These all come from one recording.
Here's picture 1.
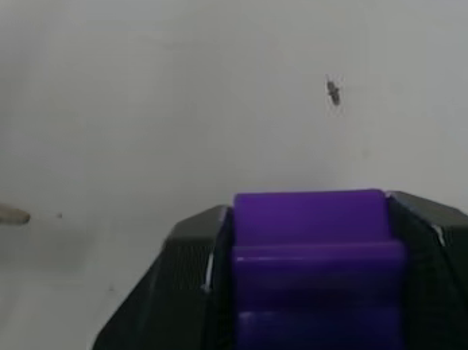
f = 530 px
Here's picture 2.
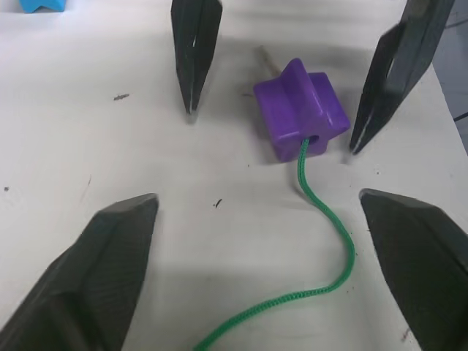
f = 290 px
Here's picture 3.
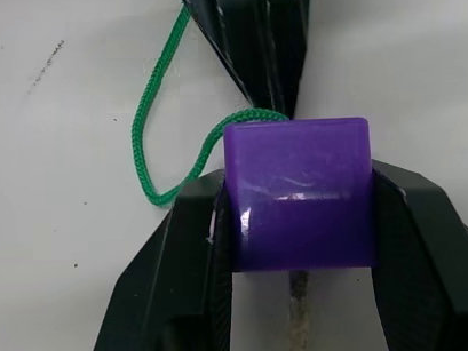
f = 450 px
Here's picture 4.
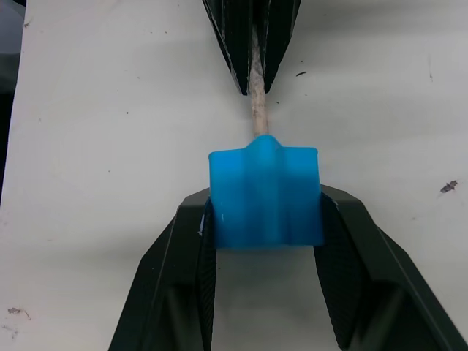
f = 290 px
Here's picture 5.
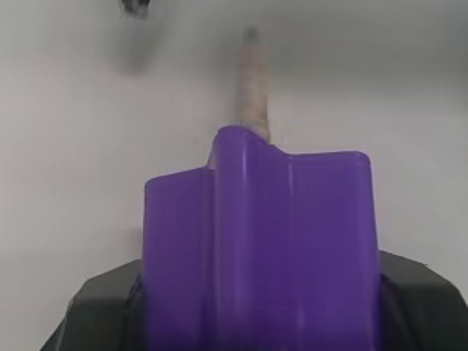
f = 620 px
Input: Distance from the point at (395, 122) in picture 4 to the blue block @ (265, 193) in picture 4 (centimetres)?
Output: 6.2 centimetres
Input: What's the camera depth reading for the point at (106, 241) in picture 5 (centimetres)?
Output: 10.6 centimetres
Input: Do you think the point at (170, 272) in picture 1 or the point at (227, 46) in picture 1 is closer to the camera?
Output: The point at (170, 272) in picture 1
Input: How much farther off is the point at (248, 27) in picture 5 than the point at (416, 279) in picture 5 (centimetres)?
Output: 5.0 centimetres
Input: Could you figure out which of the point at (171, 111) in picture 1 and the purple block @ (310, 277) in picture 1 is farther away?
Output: The point at (171, 111) in picture 1
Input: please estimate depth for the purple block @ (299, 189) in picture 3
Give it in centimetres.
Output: 8.3 centimetres
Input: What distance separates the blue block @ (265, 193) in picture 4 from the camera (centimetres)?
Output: 7.6 centimetres
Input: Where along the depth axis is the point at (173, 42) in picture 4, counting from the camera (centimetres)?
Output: 11.4 centimetres
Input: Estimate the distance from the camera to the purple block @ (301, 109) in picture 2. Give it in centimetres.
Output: 11.3 centimetres
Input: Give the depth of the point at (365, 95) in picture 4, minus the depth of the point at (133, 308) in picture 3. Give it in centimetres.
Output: 4.3 centimetres
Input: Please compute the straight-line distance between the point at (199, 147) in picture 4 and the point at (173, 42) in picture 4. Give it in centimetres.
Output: 4.6 centimetres
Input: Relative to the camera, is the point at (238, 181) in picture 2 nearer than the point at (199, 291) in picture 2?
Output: No
